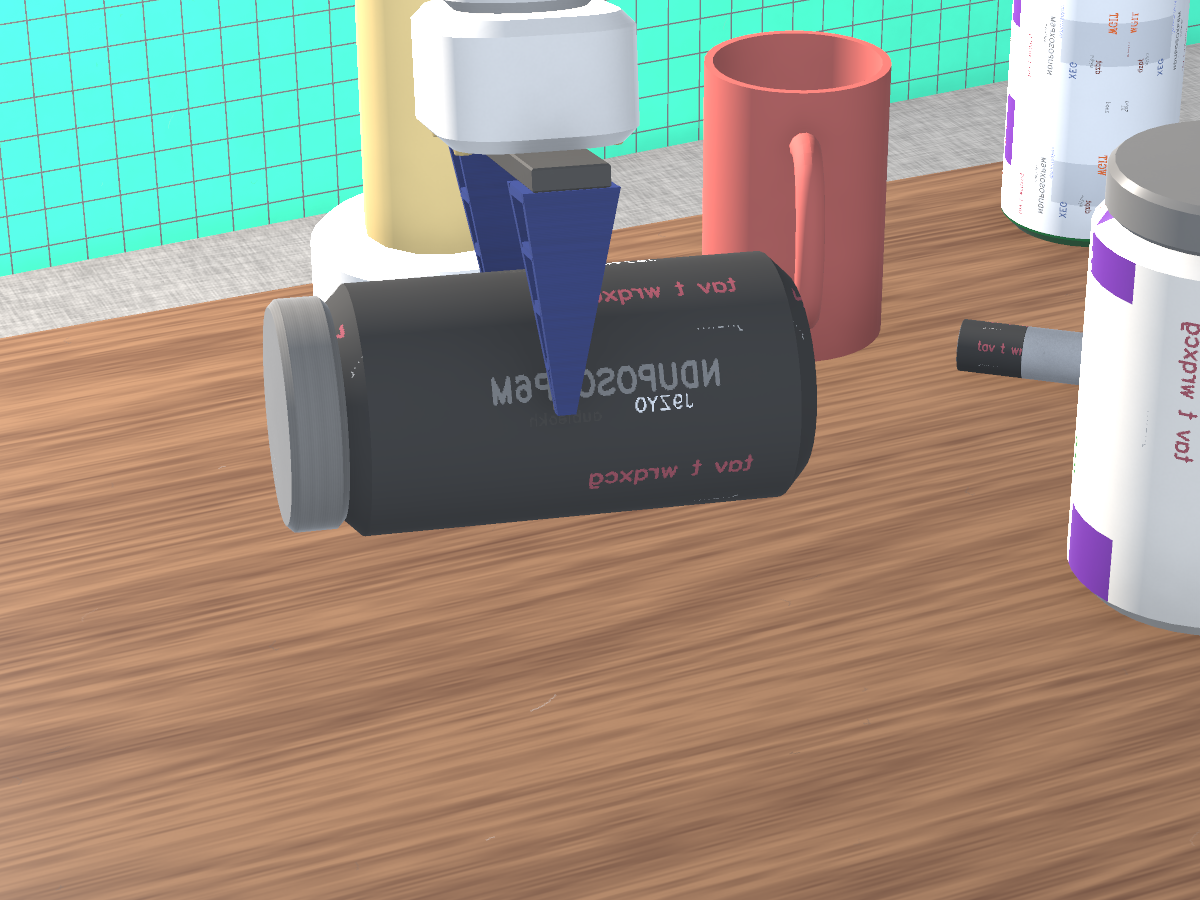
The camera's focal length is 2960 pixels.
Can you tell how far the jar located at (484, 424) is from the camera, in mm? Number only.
753
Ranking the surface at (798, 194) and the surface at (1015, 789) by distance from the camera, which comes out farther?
surface at (798, 194)
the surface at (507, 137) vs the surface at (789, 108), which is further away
surface at (789, 108)
